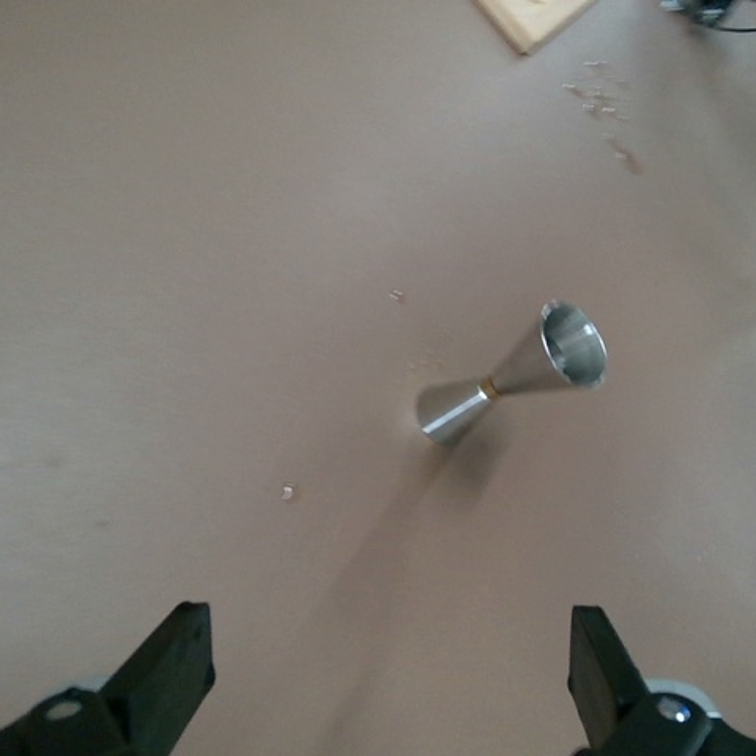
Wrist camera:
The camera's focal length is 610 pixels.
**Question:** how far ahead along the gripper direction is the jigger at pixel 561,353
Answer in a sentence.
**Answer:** Measured along the approach axis, the fingertips are short of the jigger at pixel 561,353 by 0.166 meters.

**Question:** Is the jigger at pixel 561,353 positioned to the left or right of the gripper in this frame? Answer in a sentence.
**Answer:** The side of the gripper that the jigger at pixel 561,353 is on is the right.

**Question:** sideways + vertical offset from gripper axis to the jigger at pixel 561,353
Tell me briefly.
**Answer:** You'd move 0.079 meters to the right and 0.064 meters up.

